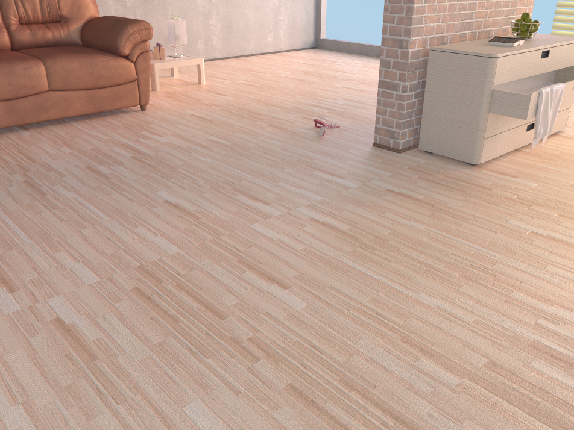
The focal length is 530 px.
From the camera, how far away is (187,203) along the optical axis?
2520 millimetres

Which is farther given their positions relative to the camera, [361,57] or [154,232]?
[361,57]

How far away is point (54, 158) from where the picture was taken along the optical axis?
311 cm

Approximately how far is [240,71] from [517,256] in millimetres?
4256

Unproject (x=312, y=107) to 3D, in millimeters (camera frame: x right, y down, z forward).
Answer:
(204, -858, 4269)

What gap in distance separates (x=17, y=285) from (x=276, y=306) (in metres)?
0.91

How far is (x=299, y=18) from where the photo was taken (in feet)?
23.3

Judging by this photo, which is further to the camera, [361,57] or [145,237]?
[361,57]

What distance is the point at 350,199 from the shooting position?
2573mm

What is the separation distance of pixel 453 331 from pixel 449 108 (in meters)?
1.72

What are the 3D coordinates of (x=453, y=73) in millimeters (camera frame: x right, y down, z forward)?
(912, -777, 2924)

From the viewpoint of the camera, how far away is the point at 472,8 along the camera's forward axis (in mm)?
3257

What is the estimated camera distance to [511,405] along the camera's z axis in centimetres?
135

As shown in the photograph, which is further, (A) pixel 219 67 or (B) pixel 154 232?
(A) pixel 219 67

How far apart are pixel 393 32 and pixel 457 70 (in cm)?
43

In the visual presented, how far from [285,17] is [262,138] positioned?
13.1 ft

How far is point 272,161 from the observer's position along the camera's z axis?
10.1 feet

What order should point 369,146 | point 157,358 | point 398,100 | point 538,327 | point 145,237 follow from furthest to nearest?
point 369,146 > point 398,100 > point 145,237 > point 538,327 > point 157,358

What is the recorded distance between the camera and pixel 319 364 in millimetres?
1492

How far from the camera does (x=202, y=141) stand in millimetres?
3424

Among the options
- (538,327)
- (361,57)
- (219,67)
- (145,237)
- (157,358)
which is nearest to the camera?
(157,358)

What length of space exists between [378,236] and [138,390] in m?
1.18

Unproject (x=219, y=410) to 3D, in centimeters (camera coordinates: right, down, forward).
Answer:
(-17, 49, 134)
